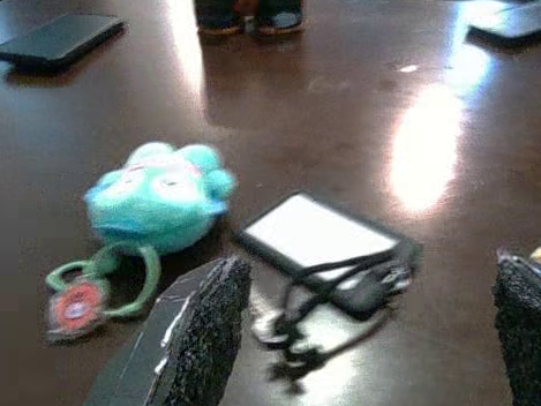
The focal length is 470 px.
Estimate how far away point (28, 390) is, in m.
0.214
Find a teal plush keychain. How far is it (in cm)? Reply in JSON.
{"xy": [153, 207], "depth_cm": 25.4}
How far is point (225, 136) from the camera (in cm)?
39.8
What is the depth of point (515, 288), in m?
0.099
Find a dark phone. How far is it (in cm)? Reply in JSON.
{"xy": [55, 45], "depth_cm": 51.2}
